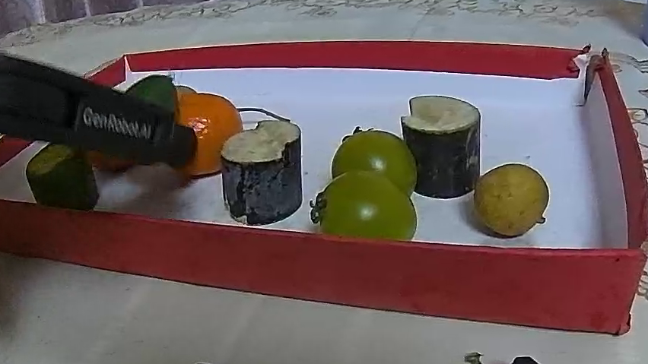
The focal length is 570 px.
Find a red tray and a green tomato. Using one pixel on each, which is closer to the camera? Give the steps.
Red tray: pixel (527, 282), depth: about 16.7 cm
Green tomato: pixel (358, 203), depth: about 19.7 cm
Comparison: 16.7 < 19.7
Closer: red tray
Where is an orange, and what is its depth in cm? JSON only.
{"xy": [214, 121], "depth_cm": 26.1}
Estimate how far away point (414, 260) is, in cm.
17.1
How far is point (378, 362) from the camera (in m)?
0.178
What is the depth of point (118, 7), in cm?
100.5
